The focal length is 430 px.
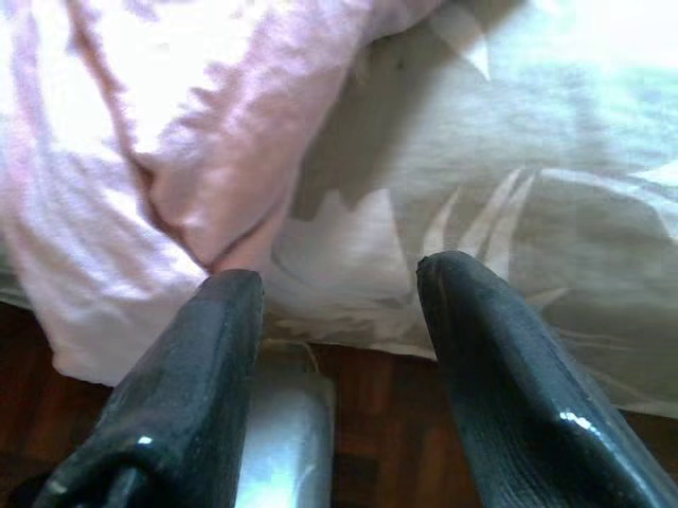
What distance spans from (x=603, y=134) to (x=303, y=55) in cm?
10.0

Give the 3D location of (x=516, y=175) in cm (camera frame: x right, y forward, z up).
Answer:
(6.2, 14.4, 2.6)

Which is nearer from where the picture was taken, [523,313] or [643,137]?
[523,313]

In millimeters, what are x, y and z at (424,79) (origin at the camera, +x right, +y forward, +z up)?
(30, 141, 57)

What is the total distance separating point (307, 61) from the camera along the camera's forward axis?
0.122 m

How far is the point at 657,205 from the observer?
14.0cm

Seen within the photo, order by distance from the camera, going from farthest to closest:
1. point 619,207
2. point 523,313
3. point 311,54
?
point 619,207 > point 311,54 > point 523,313

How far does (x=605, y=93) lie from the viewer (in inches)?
5.37

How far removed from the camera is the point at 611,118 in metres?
0.137

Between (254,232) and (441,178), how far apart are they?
67 millimetres

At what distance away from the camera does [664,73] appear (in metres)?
0.135

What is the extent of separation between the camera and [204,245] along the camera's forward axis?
0.419 feet

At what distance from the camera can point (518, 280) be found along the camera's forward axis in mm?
160

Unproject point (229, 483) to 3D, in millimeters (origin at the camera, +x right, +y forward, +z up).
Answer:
(-16, 66, -36)

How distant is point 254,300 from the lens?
97mm

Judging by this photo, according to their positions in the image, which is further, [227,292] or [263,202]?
[263,202]

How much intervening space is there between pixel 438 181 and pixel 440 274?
6.4 cm

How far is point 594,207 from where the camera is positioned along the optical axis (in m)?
0.143

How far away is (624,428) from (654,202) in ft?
0.381

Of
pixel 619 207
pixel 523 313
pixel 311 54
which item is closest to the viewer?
pixel 523 313

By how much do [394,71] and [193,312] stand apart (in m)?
0.107

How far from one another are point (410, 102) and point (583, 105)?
0.056 meters
